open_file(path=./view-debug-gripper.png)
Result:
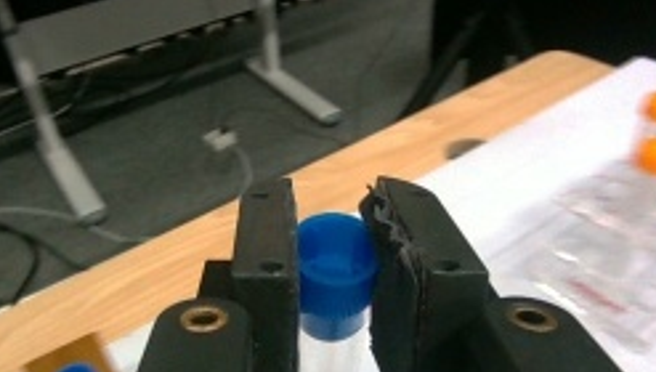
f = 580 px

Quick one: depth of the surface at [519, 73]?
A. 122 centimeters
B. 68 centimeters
B
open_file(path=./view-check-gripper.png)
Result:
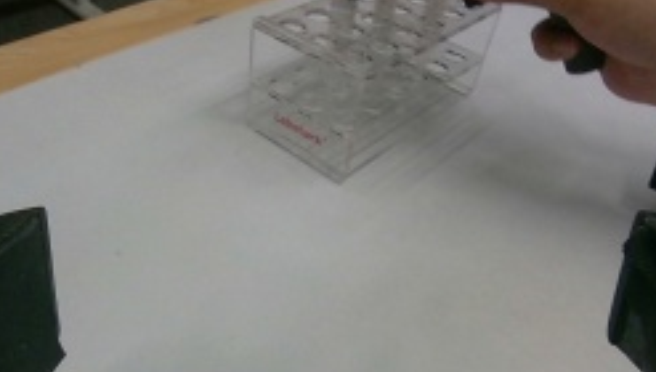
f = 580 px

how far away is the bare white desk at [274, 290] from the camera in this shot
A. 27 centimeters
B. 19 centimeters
A
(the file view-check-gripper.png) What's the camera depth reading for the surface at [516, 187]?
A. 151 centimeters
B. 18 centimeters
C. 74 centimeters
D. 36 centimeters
D
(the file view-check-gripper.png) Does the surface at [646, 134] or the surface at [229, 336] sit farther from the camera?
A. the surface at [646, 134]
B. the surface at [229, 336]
A
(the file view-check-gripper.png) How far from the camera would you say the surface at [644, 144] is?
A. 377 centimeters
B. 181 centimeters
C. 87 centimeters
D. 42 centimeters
D
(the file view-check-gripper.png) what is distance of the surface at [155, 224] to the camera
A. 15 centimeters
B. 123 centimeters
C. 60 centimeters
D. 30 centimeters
D
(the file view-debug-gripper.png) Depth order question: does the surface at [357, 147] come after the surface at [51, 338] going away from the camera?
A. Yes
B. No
A
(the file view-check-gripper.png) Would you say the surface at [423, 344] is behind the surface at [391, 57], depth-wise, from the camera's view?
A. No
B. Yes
A
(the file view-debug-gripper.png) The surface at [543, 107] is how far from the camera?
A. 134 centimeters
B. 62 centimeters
B
